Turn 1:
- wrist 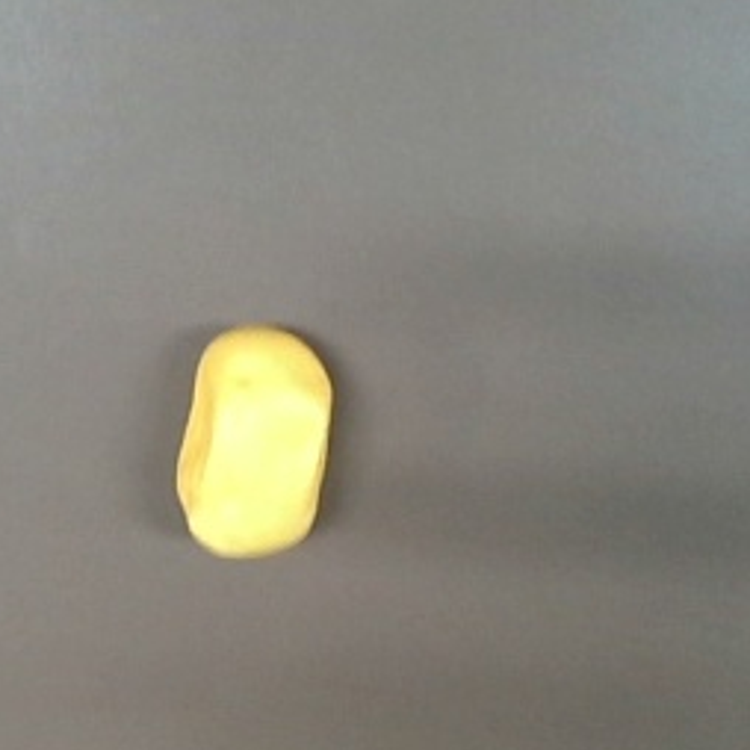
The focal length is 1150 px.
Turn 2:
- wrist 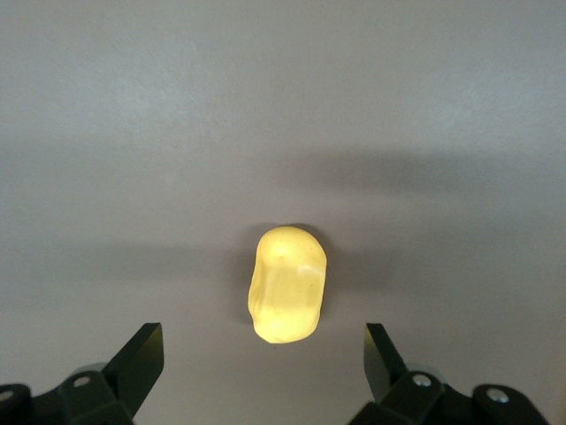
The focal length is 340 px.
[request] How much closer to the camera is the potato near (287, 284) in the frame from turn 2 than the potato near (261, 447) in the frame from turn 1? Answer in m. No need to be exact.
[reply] 0.19
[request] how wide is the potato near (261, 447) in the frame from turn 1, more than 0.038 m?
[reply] yes
